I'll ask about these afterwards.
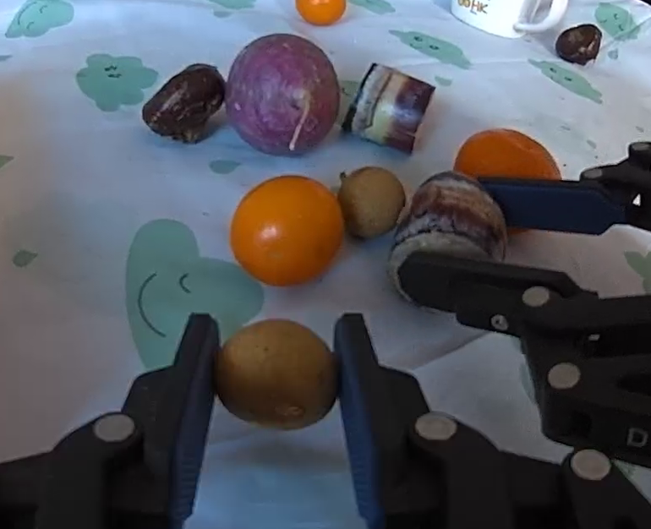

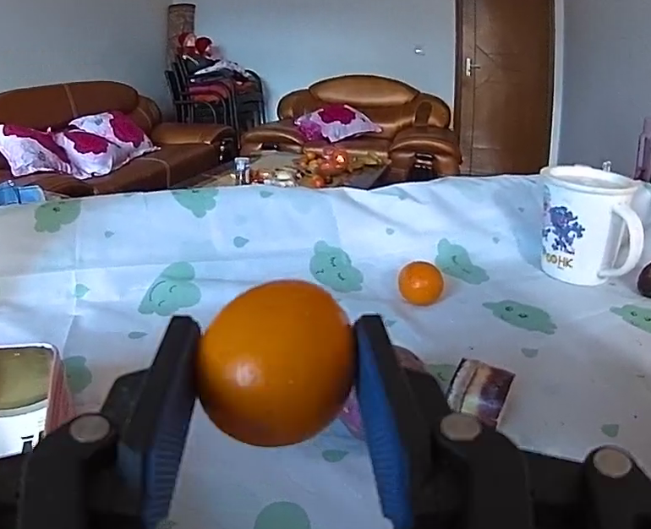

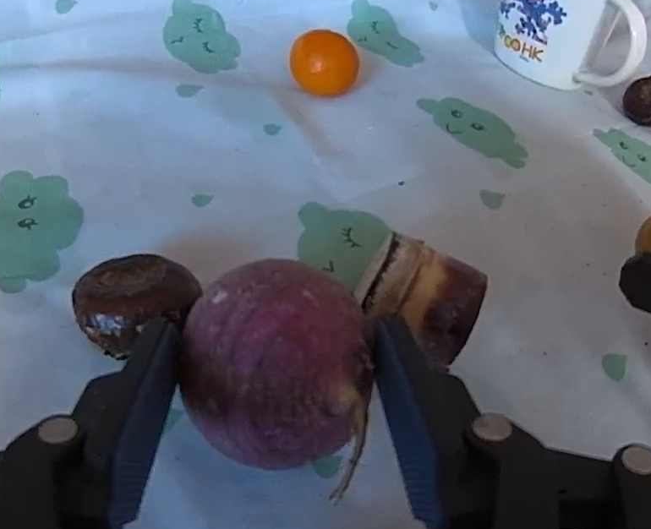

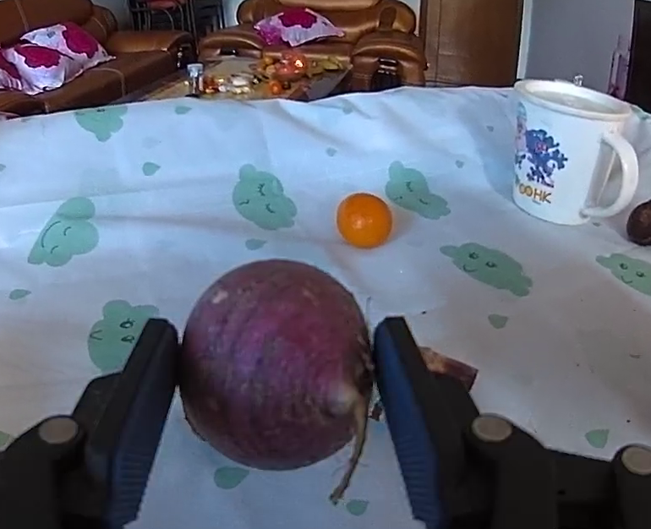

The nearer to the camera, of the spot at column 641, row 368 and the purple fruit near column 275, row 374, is the purple fruit near column 275, row 374.
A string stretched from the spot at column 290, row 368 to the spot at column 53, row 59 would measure 109.3 in.
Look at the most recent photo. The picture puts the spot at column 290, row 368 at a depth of 4.1 in.
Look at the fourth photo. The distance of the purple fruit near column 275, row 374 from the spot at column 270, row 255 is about 8.5 in.
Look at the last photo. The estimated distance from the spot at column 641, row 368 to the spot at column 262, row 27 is 139.5 in.
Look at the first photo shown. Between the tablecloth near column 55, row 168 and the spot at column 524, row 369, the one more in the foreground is the spot at column 524, row 369.
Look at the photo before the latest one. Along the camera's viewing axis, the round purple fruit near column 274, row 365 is 4.1 in out.
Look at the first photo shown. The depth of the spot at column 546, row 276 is 4.9 in.
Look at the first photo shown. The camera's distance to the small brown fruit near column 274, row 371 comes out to 4.1 in.
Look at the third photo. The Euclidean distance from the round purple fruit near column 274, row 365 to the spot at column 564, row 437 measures 4.2 in.
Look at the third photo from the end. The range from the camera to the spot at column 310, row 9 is 161.7 in.
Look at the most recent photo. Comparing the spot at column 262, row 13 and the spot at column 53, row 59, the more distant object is the spot at column 262, row 13.
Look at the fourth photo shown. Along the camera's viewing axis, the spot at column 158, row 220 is 13.5 in out.
